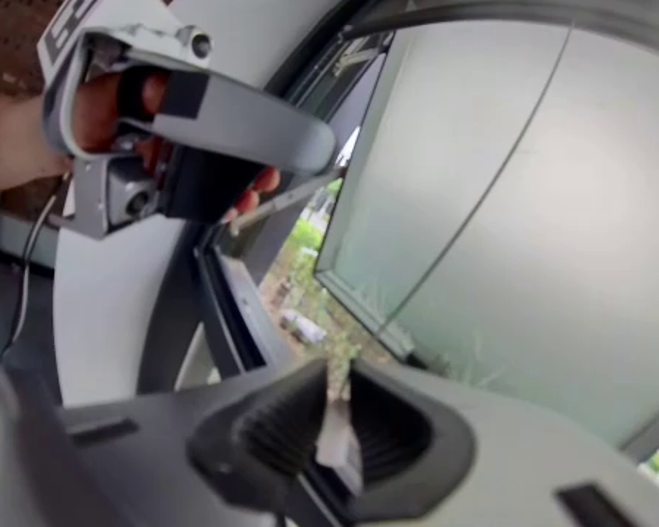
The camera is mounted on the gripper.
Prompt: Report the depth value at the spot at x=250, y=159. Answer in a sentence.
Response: The spot at x=250, y=159 sits about 81 millimeters away.

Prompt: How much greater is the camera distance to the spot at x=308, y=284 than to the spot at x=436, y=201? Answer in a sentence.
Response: The spot at x=308, y=284 is 1654 millimeters farther back.

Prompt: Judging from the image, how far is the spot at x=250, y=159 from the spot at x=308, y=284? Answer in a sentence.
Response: It comes to 1980 millimeters.

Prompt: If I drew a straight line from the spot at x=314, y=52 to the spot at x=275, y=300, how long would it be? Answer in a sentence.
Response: It comes to 2054 millimeters.

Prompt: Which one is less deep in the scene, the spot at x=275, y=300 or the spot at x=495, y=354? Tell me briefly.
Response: Should be the spot at x=495, y=354.

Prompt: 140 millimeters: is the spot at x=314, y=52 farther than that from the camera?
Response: Yes.

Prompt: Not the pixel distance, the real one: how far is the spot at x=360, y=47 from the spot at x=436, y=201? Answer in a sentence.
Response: That's roughly 372 millimeters.

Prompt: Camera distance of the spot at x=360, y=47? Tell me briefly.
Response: 347 millimeters from the camera.

